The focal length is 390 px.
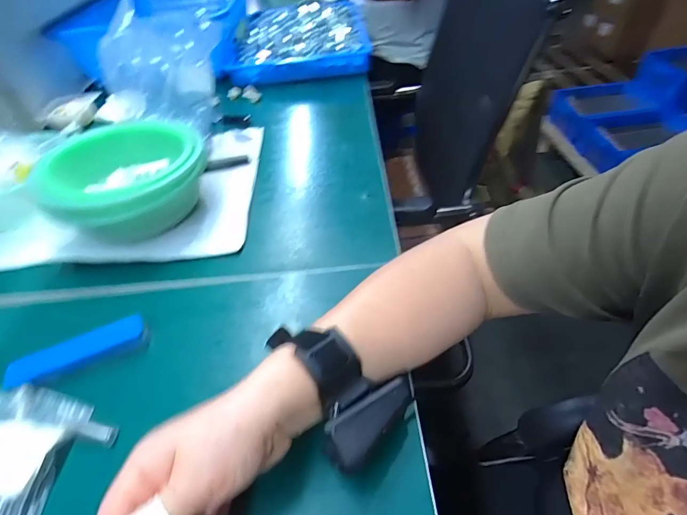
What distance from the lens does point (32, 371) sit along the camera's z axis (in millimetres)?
331

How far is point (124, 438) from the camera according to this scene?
30.1cm

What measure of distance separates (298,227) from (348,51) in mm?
507

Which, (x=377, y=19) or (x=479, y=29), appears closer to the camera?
(x=479, y=29)

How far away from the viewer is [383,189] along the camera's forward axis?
50.5cm

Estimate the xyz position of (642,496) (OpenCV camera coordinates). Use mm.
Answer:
(184, 147, 244)

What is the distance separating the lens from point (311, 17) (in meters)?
0.940

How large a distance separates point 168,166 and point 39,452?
0.331 m

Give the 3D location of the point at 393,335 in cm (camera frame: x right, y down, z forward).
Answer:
(3.6, 5.7, 28.5)

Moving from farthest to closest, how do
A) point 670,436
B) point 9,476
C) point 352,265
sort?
point 352,265, point 9,476, point 670,436

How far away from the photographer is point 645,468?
0.239m

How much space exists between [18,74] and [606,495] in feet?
3.402

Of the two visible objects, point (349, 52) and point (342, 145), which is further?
point (349, 52)

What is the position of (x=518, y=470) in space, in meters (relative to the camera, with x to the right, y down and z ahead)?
(0.194, 0.236, 0.438)

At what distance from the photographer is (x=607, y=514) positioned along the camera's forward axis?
0.842ft

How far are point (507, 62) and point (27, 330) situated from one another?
4.086 ft

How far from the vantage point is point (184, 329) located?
367mm

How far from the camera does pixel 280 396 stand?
0.242 metres

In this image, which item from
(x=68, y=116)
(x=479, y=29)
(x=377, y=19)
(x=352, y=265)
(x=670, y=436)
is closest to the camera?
(x=670, y=436)

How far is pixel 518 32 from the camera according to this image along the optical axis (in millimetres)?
1037

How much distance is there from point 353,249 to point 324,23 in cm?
68.9

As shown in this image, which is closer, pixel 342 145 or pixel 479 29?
pixel 342 145

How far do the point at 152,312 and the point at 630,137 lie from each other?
5.623 ft
